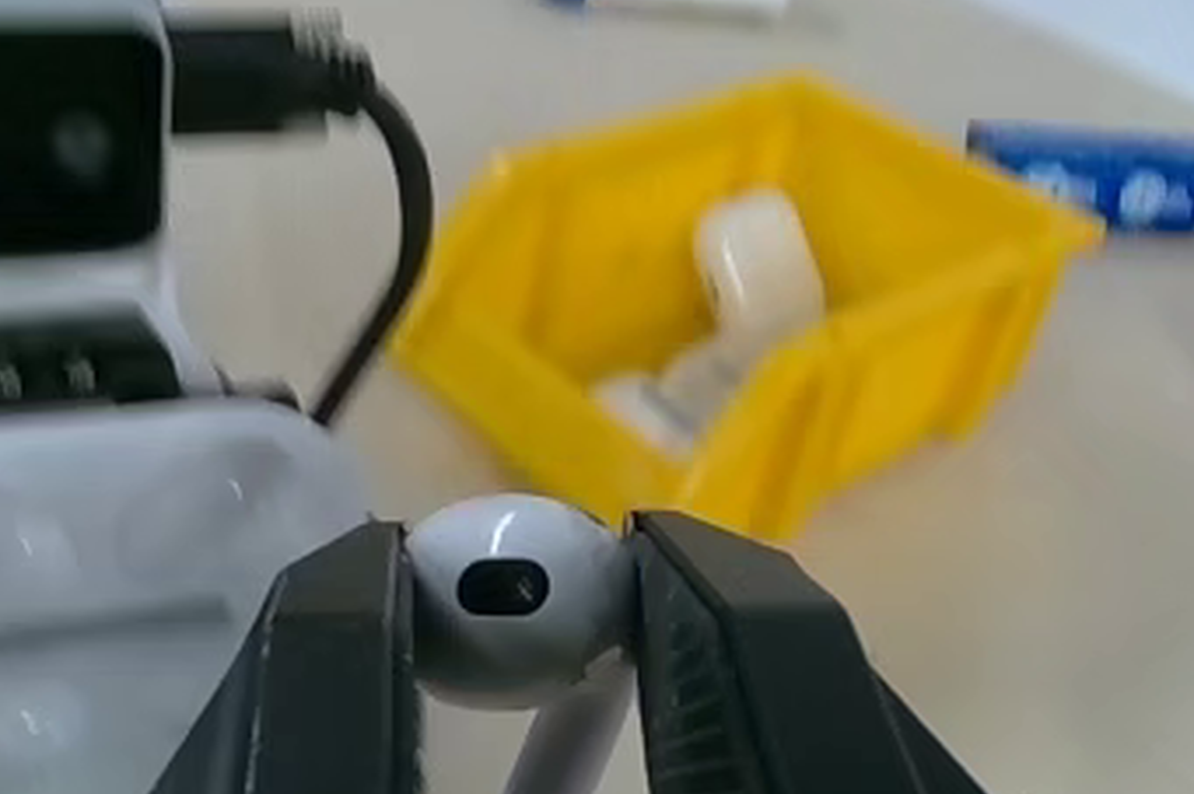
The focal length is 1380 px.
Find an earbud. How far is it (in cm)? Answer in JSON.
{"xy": [519, 575], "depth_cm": 10.0}
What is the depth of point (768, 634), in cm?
7.6
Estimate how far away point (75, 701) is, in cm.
12.8
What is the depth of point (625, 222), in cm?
41.2
